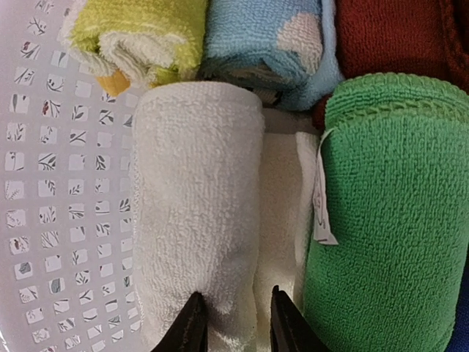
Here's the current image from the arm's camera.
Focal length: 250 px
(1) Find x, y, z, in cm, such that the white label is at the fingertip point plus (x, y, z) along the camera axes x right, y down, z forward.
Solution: (2.5, -3.4, -2.3)
